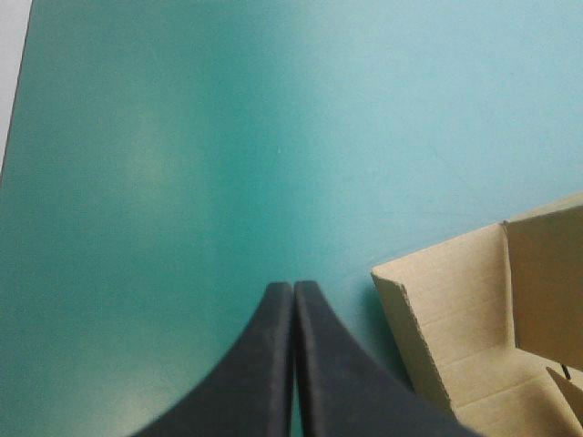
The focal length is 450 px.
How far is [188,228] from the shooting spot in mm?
397

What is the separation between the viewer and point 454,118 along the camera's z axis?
40.3 centimetres

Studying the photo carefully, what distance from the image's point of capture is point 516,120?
1.299ft

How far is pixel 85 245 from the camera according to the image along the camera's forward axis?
15.79 inches

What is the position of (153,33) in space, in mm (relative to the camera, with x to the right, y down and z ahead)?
(-139, -170, 472)

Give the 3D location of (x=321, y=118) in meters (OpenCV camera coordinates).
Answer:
(0.031, -0.072, 0.418)

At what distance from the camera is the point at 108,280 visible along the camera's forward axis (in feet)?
1.27

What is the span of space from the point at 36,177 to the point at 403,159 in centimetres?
34.0

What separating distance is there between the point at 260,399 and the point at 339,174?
0.34 meters

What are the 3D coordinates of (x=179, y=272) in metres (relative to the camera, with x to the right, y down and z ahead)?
(-0.092, 0.065, 0.384)

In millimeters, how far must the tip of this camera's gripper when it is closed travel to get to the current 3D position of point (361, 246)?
262

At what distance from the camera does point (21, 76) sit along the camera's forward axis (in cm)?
47.2

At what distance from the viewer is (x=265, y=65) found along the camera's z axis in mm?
443

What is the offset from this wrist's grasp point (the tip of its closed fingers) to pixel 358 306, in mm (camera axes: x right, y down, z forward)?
(55, 57, 239)

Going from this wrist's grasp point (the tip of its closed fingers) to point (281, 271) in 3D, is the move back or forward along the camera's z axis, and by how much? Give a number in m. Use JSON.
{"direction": "forward", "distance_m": 0.255}

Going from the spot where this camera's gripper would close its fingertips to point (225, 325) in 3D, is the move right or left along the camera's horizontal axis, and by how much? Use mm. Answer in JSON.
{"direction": "left", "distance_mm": 52}

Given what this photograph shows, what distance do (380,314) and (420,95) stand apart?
20.1cm

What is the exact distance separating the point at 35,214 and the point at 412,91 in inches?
14.34

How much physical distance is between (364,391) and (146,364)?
0.33 m

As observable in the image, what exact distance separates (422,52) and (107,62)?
0.31 m

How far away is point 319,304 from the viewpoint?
101mm

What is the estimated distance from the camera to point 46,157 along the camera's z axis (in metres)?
0.44
